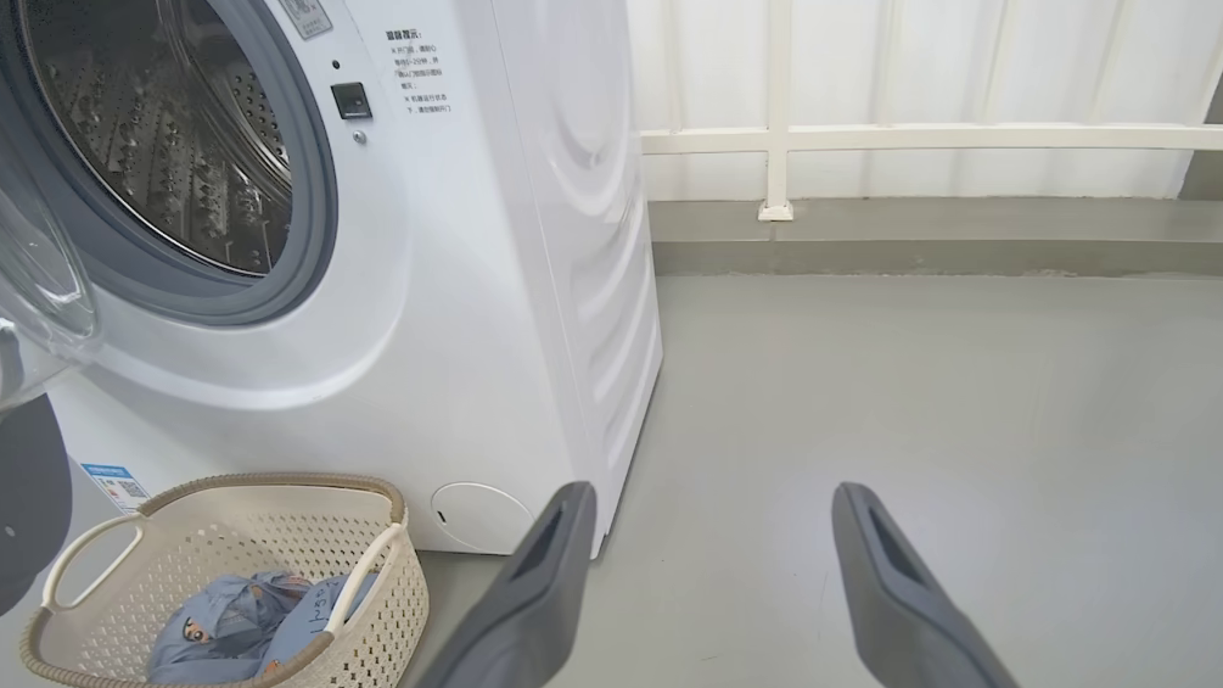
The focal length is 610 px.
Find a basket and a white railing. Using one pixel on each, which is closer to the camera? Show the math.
Basket: at (313, 524), depth ≈ 60.1 cm
White railing: at (881, 132), depth ≈ 109.9 cm
Comparison: 60.1 < 109.9
Closer to the camera: basket
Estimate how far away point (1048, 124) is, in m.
1.05
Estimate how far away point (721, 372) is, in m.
0.92
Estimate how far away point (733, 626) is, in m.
0.56
